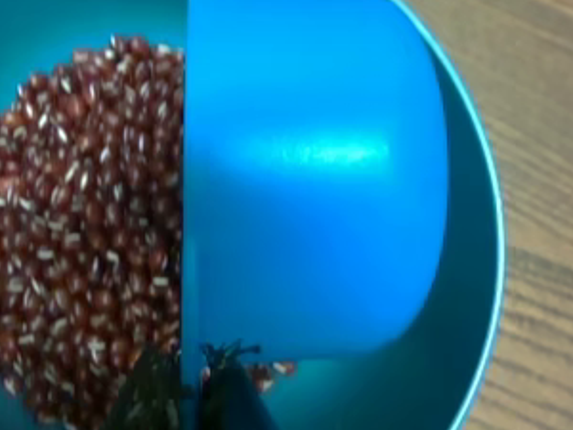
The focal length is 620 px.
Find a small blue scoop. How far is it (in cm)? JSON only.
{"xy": [314, 107], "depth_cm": 10.1}
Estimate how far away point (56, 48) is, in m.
0.196
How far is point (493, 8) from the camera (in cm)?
27.4
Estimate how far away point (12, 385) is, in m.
0.183
